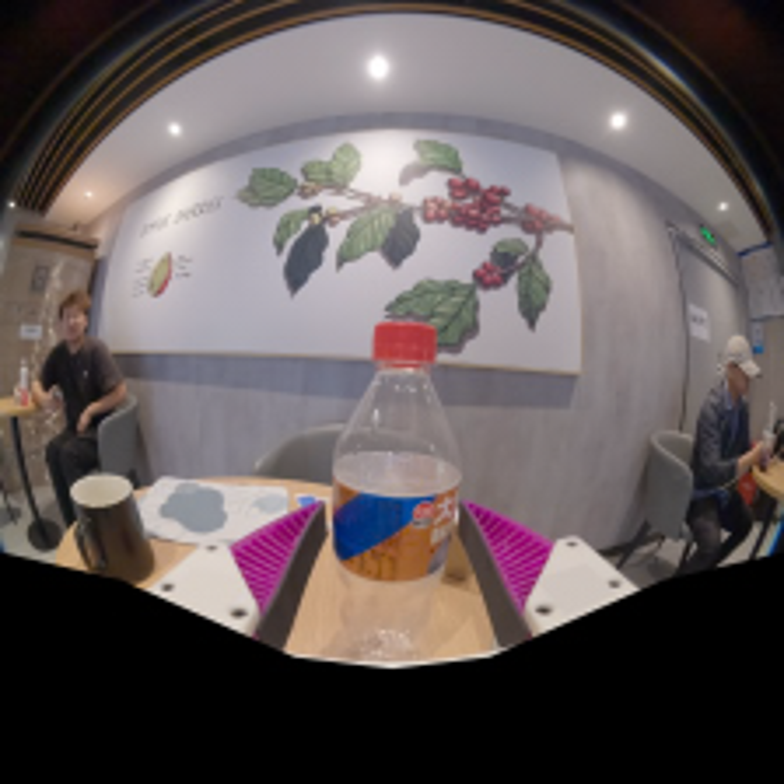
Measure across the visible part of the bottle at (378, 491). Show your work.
True size ≈ 5.8 cm
Endpoints: (334, 491), (456, 491)
Apparent size = 456 - 334 = 122 px
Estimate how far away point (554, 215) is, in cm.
112.7
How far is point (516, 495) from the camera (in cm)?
125.3
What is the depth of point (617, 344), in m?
1.177
